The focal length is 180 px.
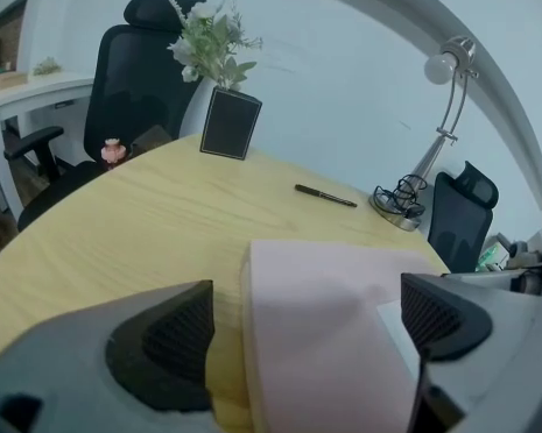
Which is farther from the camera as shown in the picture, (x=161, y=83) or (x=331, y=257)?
(x=161, y=83)

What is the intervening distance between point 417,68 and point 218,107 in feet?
2.722

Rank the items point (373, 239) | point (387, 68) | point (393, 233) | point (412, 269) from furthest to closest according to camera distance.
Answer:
point (387, 68) → point (393, 233) → point (373, 239) → point (412, 269)

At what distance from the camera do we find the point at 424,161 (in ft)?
0.974

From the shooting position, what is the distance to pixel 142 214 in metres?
0.163

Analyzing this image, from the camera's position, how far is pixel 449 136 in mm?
240

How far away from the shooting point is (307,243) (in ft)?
0.475

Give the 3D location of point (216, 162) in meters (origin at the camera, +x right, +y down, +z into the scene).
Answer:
(-0.097, -0.092, 0.297)

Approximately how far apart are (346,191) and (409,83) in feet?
2.077

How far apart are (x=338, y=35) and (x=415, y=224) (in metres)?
0.724

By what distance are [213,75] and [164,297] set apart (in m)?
0.374

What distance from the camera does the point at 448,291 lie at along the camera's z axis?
5.3cm

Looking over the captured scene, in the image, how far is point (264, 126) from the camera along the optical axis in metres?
0.690

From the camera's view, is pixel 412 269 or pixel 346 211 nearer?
pixel 412 269

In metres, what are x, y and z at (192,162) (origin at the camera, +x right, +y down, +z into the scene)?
(-0.128, -0.084, 0.271)

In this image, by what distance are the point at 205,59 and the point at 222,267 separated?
35.3cm

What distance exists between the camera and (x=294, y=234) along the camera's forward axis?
0.704ft

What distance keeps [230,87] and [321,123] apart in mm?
470

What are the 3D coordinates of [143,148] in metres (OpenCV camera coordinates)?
(-0.397, -0.194, 0.474)

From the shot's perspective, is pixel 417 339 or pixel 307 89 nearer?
pixel 417 339

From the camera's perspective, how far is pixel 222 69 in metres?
0.273

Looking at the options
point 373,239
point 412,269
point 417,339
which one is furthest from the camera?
point 373,239

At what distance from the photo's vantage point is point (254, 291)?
101 millimetres
